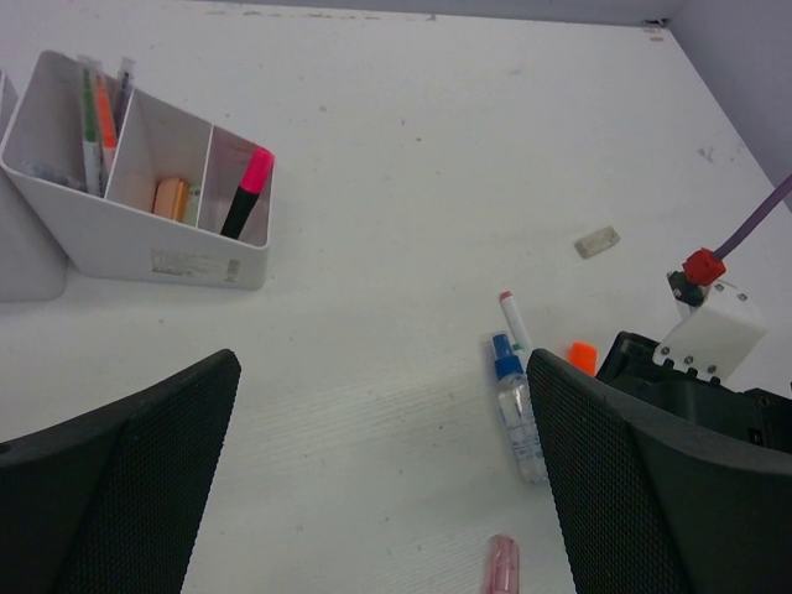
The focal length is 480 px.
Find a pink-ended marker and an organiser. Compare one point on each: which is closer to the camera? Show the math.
Pink-ended marker: pixel (262, 161), depth ≈ 37.1 cm
Organiser: pixel (111, 234), depth ≈ 31.9 cm
Comparison: 31.9 < 37.1
Closer to the camera: organiser
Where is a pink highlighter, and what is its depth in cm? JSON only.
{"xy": [507, 557], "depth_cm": 36.7}
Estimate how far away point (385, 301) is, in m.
0.439
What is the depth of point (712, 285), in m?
0.322
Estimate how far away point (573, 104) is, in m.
0.636
